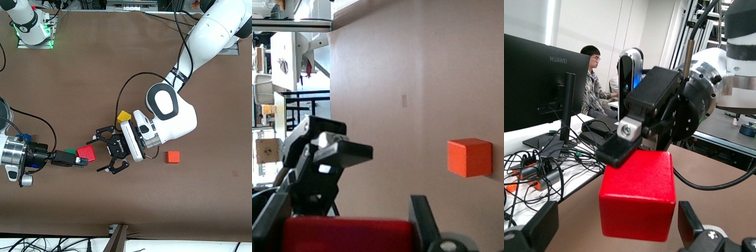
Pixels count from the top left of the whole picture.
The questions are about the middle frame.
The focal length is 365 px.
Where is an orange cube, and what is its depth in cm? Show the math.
Pixel: (468, 157)
Edges: (448, 158), (493, 158)
Size in pixels = 493 - 448 = 45 px
Physical size ≈ 6.9 cm
Distance from the camera = focal length · physical size / size in pixels = 365 · 6.9 / 45 = 56.0 cm
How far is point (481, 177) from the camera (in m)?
0.59
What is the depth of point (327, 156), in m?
0.33
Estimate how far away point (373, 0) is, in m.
1.02
